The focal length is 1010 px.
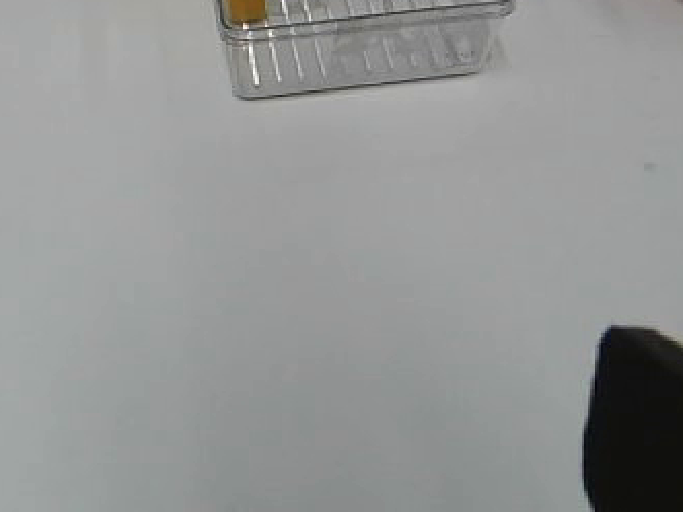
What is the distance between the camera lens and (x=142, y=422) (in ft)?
1.257

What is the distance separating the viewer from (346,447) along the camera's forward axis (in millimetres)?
385

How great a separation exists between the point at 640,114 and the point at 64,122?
0.268 m

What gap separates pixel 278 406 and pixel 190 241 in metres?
0.083

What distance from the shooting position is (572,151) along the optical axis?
1.554ft

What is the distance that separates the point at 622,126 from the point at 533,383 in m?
0.144

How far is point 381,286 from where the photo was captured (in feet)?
1.394

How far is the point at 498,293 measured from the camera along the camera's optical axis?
16.83 inches

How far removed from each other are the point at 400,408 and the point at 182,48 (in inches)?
8.36

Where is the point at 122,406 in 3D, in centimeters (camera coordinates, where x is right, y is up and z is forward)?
(-8.3, -5.7, 38.6)

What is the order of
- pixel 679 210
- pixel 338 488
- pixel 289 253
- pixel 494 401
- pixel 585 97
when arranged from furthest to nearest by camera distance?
pixel 585 97 > pixel 679 210 > pixel 289 253 > pixel 494 401 > pixel 338 488

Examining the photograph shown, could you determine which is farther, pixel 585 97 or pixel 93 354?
pixel 585 97

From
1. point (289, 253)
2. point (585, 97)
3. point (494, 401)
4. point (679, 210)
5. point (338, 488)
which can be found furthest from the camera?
point (585, 97)

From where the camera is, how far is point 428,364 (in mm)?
407

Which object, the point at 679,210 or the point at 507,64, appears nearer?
the point at 679,210

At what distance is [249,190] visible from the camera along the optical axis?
0.448 metres

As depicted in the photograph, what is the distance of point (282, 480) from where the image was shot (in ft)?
1.233

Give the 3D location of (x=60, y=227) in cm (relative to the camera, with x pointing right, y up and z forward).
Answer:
(-12.0, 1.2, 42.8)

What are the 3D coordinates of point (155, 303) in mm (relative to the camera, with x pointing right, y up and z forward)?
(-75, -20, 412)

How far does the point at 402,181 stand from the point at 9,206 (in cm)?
17.4

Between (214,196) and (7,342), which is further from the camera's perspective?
(214,196)

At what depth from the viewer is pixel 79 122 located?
462mm

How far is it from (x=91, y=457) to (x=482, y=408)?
0.478 feet
